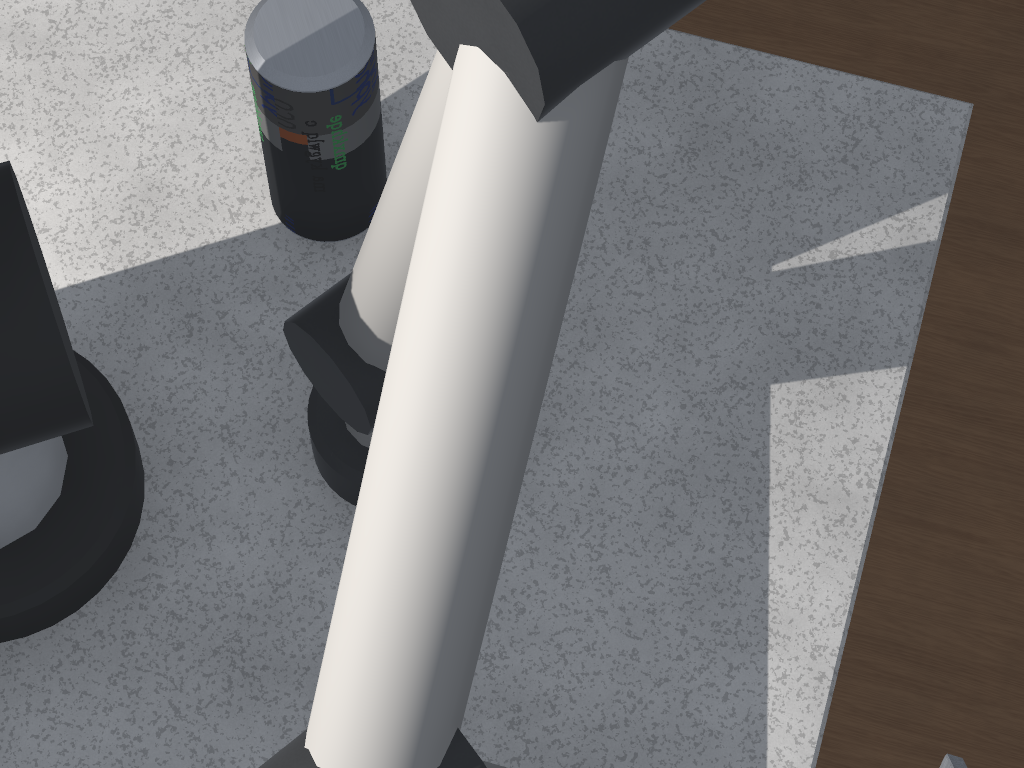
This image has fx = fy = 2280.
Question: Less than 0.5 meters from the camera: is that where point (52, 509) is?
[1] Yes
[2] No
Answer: 2

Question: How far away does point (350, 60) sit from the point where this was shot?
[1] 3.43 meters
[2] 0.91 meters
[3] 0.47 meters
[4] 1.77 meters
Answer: 2

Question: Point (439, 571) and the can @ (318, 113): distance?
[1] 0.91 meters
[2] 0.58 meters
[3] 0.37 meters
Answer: 3

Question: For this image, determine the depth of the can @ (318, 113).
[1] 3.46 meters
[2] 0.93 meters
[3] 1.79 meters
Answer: 2

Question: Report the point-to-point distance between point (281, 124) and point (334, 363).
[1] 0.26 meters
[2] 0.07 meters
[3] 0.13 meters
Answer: 3

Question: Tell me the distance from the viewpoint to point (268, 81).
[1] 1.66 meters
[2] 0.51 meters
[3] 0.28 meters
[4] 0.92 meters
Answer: 4

